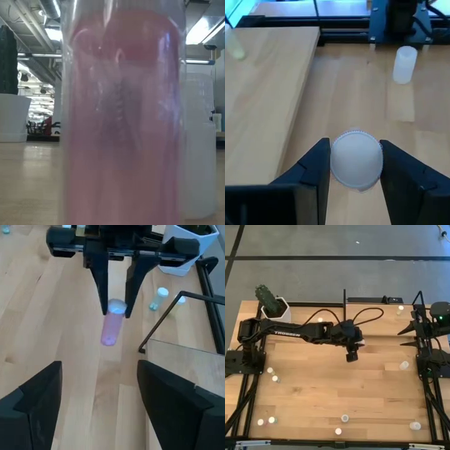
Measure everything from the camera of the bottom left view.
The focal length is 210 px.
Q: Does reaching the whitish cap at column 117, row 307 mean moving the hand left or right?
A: Right
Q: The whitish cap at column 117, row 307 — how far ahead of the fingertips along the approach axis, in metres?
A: 0.159 metres
